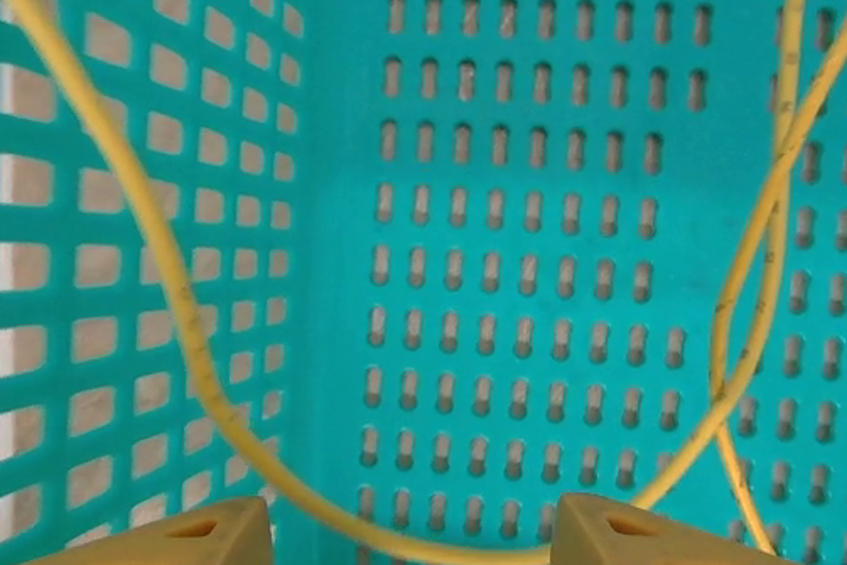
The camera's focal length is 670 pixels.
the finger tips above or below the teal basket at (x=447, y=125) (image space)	below
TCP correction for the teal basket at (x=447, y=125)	right 1 cm, up 3 cm
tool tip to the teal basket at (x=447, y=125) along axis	9 cm
